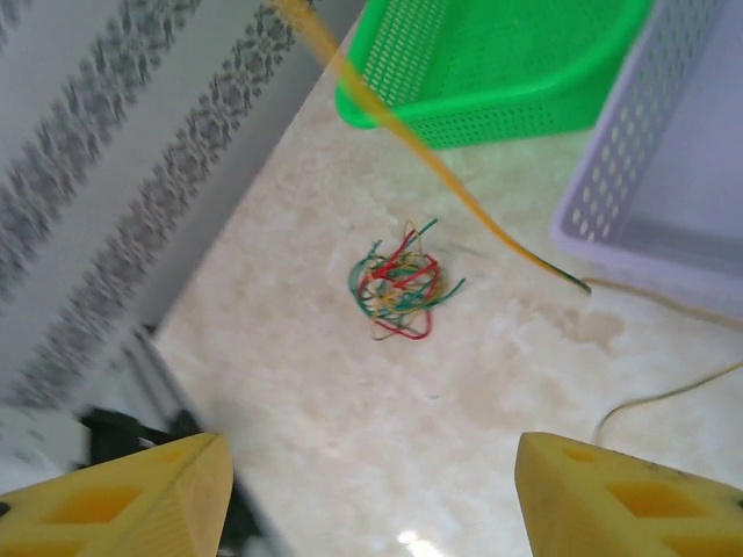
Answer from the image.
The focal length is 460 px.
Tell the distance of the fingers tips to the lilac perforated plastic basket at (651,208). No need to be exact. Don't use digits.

thirty-one centimetres

